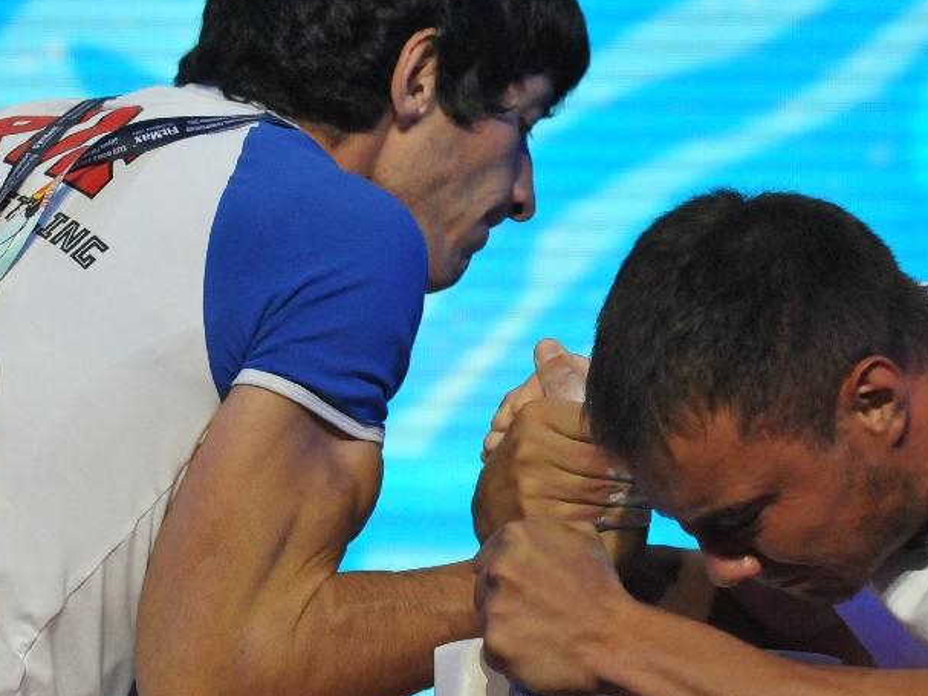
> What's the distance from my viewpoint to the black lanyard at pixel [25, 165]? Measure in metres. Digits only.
1.691
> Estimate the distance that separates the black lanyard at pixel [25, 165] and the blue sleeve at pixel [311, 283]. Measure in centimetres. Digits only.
22.3
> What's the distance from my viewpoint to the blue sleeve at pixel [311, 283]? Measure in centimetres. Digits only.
162.1
